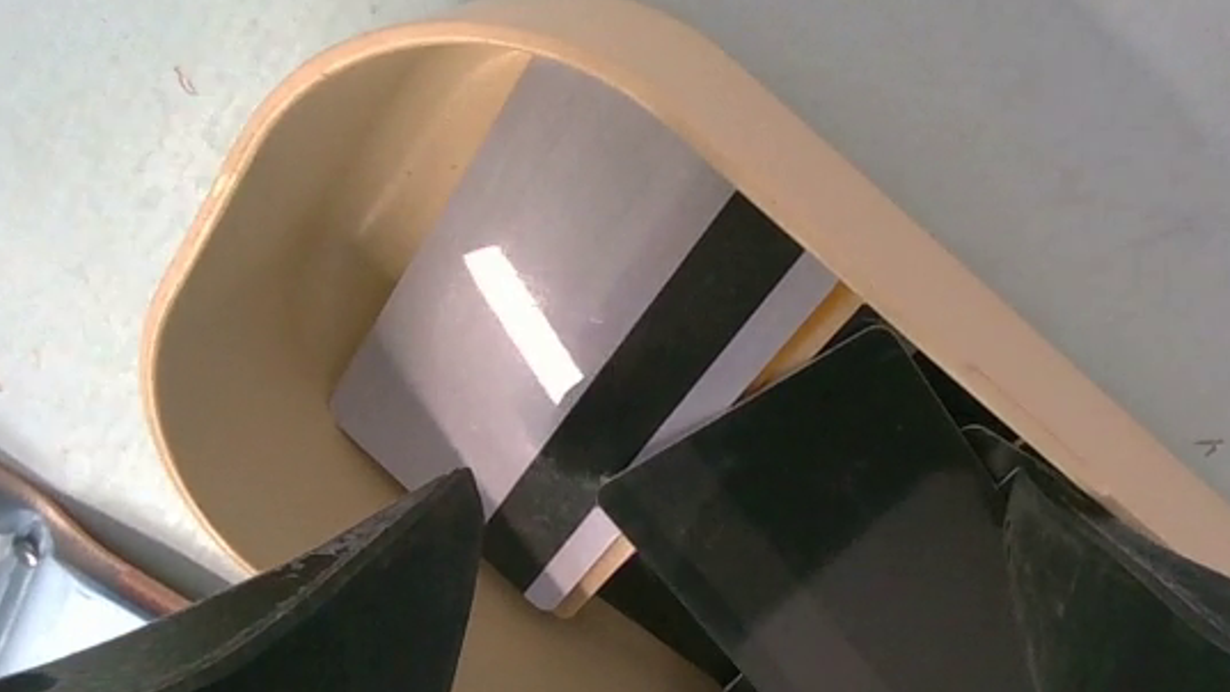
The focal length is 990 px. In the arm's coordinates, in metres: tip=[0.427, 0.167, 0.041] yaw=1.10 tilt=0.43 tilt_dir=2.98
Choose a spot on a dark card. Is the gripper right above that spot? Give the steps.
Dark card: at (837, 587)
Going straight down, the gripper lands at: (742, 484)
Error right in the image ~ 0.016 m
Error up in the image ~ -0.018 m
Image right, in the arm's axes = (cos(yaw), sin(yaw)) = (cos(1.10), sin(1.10)) = (0.454, 0.891)
Image up, in the arm's axes = (-sin(yaw), cos(yaw)) = (-0.891, 0.454)
Move = error right * image right + error up * image up = 0.016 * (0.454, 0.891) + (-0.018) * (-0.891, 0.454) = (0.023, 0.006) m
Target = tip + move = (0.427, 0.167) + (0.023, 0.006) = (0.450, 0.173) m
Length of the move = sqrt(0.023**2 + 0.006**2) = 0.024 m
Lined up (within 0.02 m)? 0.024 >= 0.02, so no
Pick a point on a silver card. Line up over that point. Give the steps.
Silver card: at (505, 289)
Going straight down, the gripper lands at: (742, 484)
Error right in the image ~ -0.037 m
Error up in the image ~ 0.027 m
Image right, in the arm's axes = (cos(yaw), sin(yaw)) = (cos(1.10), sin(1.10)) = (0.454, 0.891)
Image up, in the arm's axes = (-sin(yaw), cos(yaw)) = (-0.891, 0.454)
Move = error right * image right + error up * image up = -0.037 * (0.454, 0.891) + 0.027 * (-0.891, 0.454) = (-0.041, -0.021) m
Target = tip + move = (0.427, 0.167) + (-0.041, -0.021) = (0.386, 0.146) m
Length of the move = sqrt((-0.041)**2 + (-0.021)**2) = 0.046 m
Lined up to begin with (within 0.02 m)? 0.046 >= 0.02, so no
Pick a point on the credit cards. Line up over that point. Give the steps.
Credit cards: at (681, 418)
Going straight down, the gripper lands at: (742, 484)
Error right in the image ~ -0.009 m
Error up in the image ~ 0.010 m
Image right, in the arm's axes = (cos(yaw), sin(yaw)) = (cos(1.10), sin(1.10)) = (0.454, 0.891)
Image up, in the arm's axes = (-sin(yaw), cos(yaw)) = (-0.891, 0.454)
Move = error right * image right + error up * image up = -0.009 * (0.454, 0.891) + 0.010 * (-0.891, 0.454) = (-0.013, -0.003) m
Target = tip + move = (0.427, 0.167) + (-0.013, -0.003) = (0.414, 0.164) m
Length of the move = sqrt((-0.013)**2 + (-0.003)**2) = 0.013 m
Lined up to begin with (within 0.02 m)? 0.013 < 0.02, so yes
